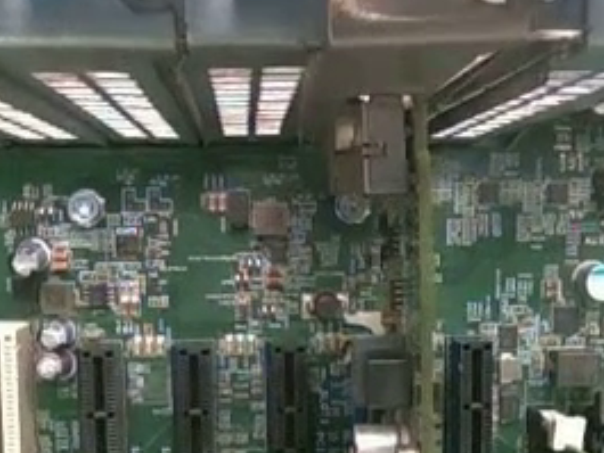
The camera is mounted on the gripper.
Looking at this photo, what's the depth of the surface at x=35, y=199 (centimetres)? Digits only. 19.7
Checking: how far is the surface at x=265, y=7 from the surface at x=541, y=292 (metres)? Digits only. 0.131
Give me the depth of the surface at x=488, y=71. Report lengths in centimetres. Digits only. 11.4
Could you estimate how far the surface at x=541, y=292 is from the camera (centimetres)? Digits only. 20.4
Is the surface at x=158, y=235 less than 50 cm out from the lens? Yes
